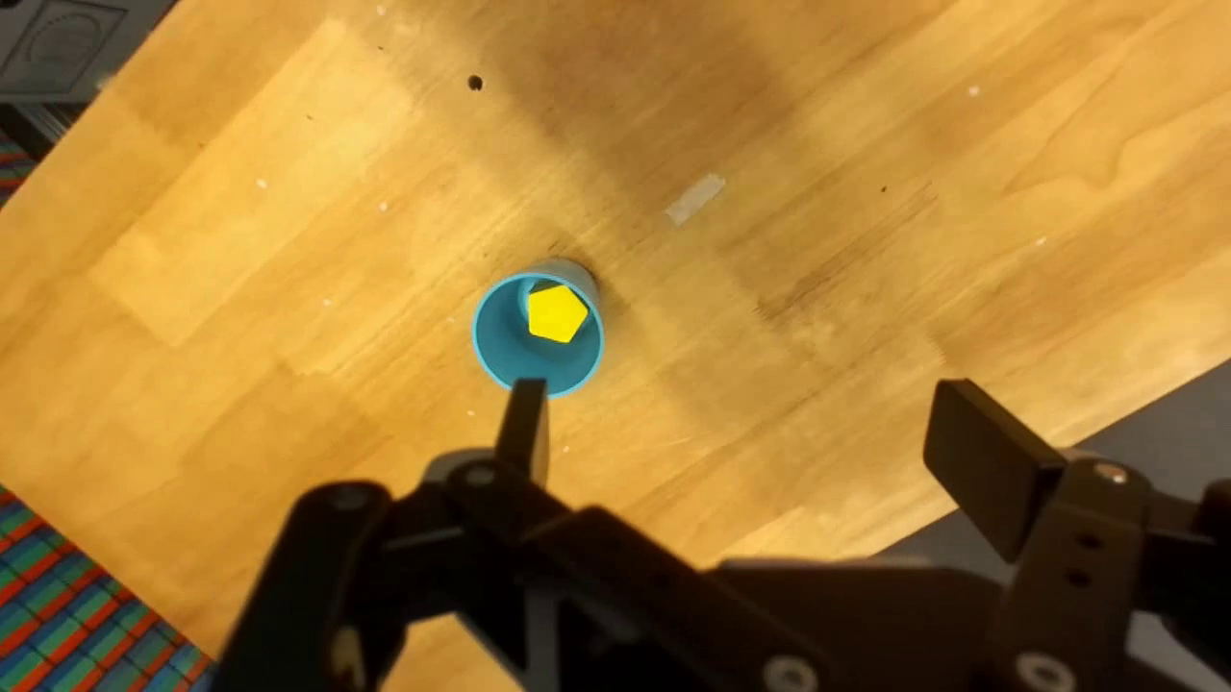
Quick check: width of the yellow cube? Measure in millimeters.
~40 mm

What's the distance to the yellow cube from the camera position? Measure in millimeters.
~460 mm

